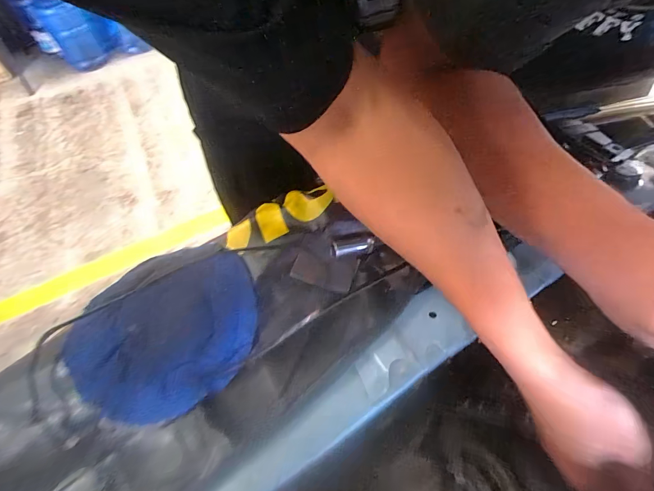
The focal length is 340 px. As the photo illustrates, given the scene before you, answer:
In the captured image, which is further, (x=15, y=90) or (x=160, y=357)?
(x=15, y=90)

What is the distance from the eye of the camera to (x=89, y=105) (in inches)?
78.81

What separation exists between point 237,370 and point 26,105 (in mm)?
2483

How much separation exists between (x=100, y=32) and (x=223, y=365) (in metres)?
2.65

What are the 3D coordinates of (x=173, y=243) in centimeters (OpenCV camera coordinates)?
(-66.5, -0.9, 147.2)

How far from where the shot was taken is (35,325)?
3.536 ft

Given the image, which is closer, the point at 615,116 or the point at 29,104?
the point at 615,116

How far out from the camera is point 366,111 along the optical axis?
0.23 metres

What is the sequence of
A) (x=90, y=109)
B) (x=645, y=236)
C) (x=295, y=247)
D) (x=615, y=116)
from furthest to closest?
1. (x=90, y=109)
2. (x=615, y=116)
3. (x=295, y=247)
4. (x=645, y=236)

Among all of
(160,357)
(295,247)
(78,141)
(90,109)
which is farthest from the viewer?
(90,109)

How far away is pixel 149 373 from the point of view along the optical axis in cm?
32.0

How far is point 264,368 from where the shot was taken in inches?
12.92

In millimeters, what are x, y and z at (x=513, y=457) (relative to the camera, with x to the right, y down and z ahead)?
(191, 217, 348)

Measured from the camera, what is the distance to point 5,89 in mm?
1956

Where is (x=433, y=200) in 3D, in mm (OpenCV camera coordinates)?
(75, -32, 240)

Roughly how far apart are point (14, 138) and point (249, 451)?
2330mm

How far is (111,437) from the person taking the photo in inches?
11.89

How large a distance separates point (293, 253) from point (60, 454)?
27.5 centimetres

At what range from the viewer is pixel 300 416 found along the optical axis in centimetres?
29.7

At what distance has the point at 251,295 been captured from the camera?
36.5 centimetres

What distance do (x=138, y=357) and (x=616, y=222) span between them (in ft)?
1.46

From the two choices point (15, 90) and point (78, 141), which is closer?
point (78, 141)

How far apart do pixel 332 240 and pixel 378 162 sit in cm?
17.7
